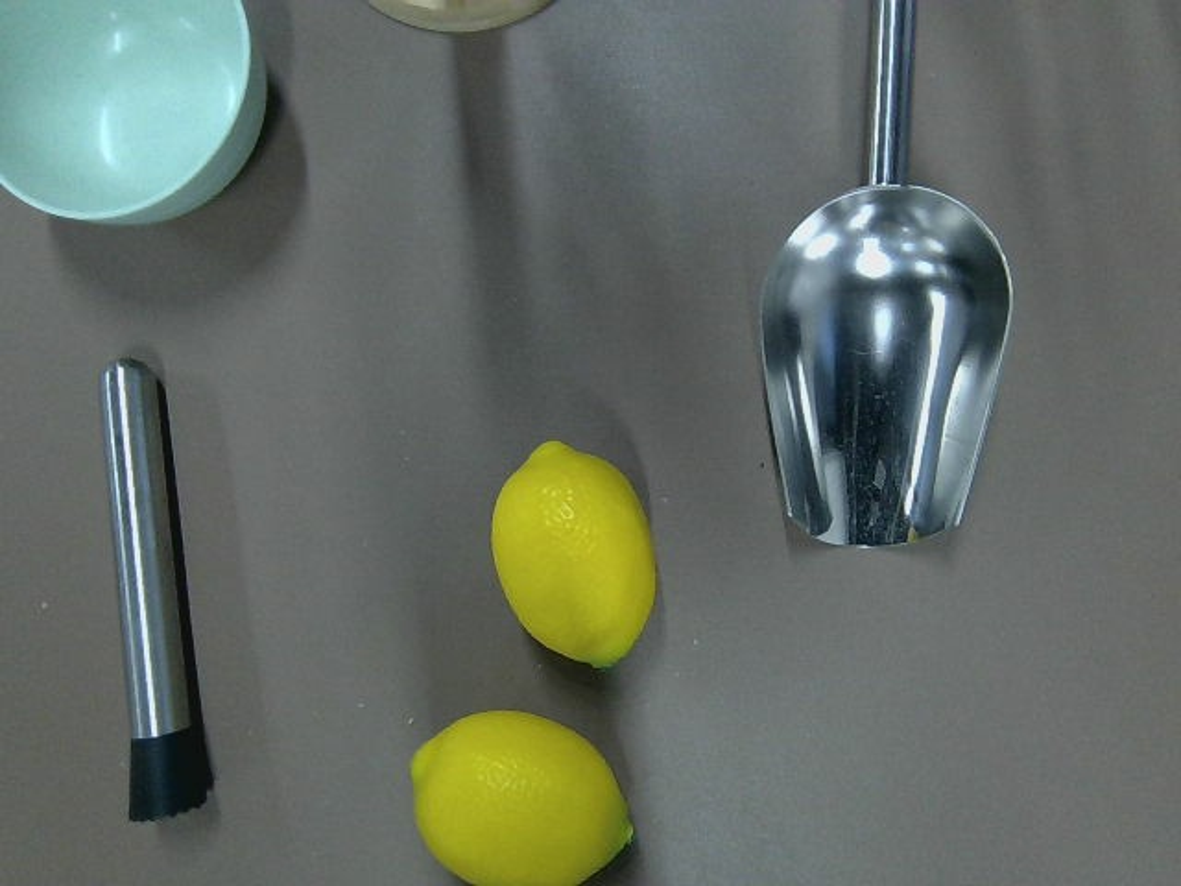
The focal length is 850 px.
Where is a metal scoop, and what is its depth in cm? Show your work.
Pixel: (888, 294)
Endpoints: (770, 273), (1008, 273)
Size in the image = 1008 - 770 = 238 px
Physical size ~ 9.1 cm
Distance = focal length * physical size / size in the image = 850 * 9.1 / 238 = 32.5 cm
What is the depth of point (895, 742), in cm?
36.4
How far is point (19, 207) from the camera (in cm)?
42.8
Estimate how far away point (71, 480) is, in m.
0.41
